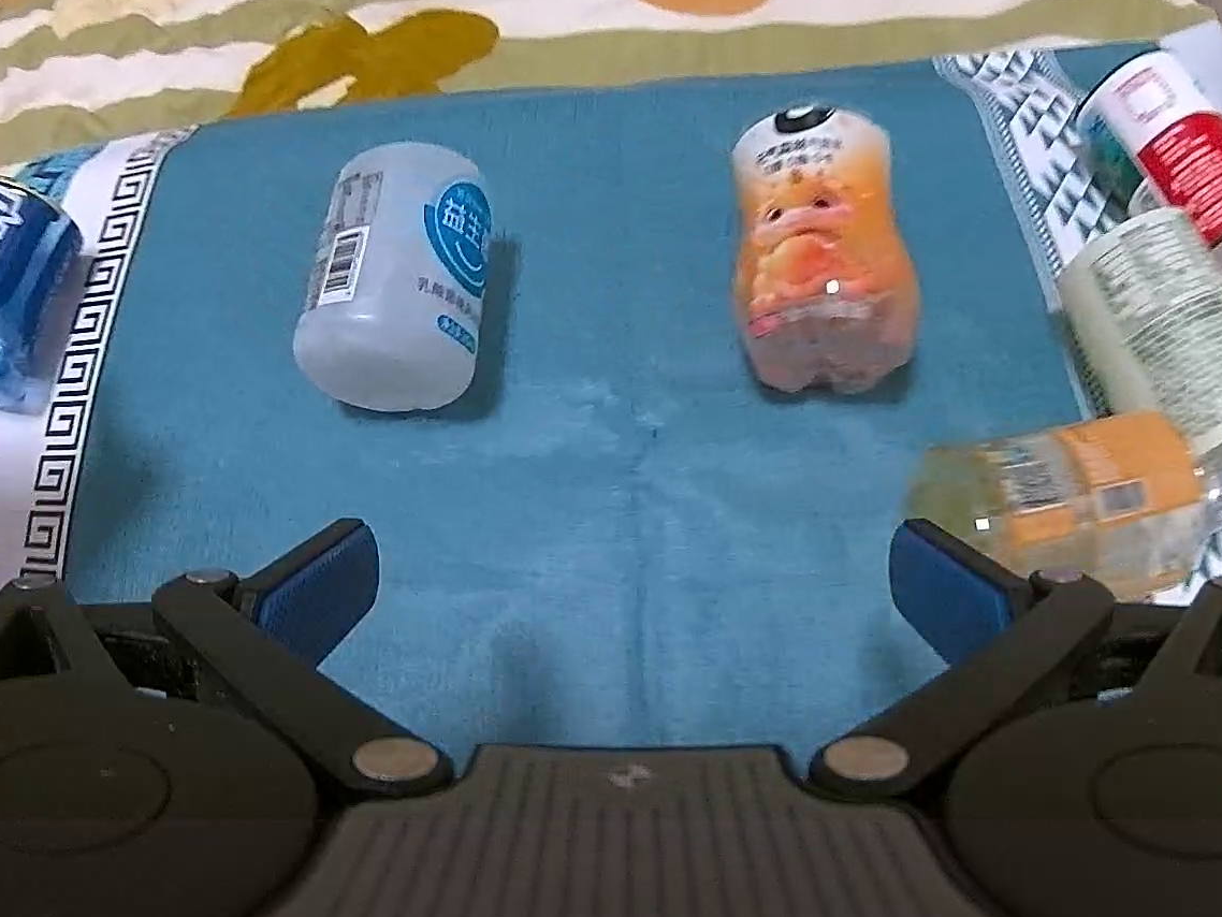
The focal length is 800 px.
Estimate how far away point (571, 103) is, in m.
0.334
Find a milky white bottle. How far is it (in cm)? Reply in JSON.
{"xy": [386, 333], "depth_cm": 22.5}
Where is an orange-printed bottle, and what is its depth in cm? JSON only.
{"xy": [827, 290], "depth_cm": 22.0}
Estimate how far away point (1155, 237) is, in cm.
22.0
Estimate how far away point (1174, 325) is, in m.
0.209
